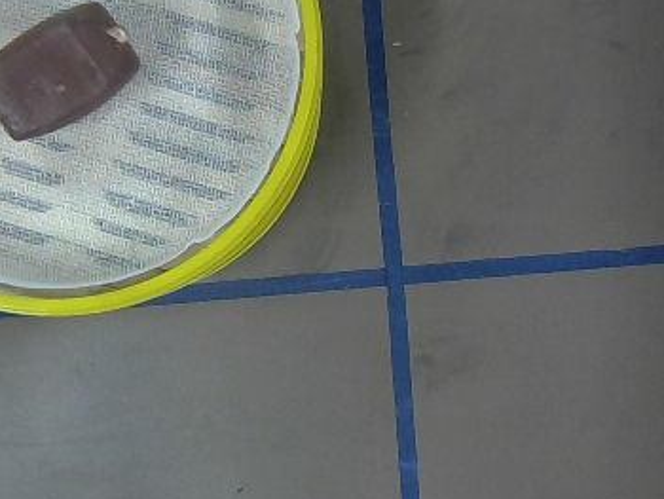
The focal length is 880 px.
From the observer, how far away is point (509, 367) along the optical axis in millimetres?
476

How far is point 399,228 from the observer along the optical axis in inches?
18.61

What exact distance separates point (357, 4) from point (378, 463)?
0.814 feet

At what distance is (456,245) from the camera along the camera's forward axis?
47.3 cm

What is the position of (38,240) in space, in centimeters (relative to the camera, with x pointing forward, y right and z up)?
(39.2, -13.0, 0.4)

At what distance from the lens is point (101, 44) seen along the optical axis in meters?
0.37

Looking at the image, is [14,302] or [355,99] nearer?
[14,302]

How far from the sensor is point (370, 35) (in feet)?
1.53

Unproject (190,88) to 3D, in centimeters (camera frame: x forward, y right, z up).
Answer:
(39.0, -6.3, 7.2)

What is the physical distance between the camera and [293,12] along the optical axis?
37.4cm

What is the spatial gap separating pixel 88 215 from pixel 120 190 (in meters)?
0.02

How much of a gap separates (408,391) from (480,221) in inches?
3.95

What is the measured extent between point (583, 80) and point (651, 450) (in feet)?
0.67

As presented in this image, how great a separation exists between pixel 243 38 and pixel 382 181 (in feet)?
0.40

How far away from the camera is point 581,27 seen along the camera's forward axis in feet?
1.53

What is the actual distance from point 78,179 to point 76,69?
0.05 m

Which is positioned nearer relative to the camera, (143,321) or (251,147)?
(251,147)

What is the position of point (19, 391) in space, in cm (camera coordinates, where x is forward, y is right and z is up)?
(47.8, -16.9, -7.7)

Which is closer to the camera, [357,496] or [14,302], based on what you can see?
[14,302]

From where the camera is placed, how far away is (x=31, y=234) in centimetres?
39.2

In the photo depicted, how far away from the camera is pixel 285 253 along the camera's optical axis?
0.47 m
